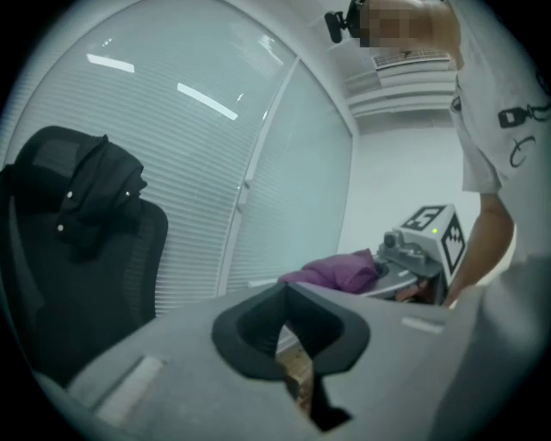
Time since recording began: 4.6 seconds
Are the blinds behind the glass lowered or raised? Lowered
Not the pixel distance, the real one: how far is the cloth near (331, 270) from point (318, 173)? Give it in m. Reply in plain English. The segment joining the cloth near (331, 270) and point (318, 173) has a length of 0.915 meters.
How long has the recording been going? The recording has been going for 4.6 seconds.
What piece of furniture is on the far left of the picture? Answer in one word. Chair
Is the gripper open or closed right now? The gripper looks open, with a gap between its black fingers.
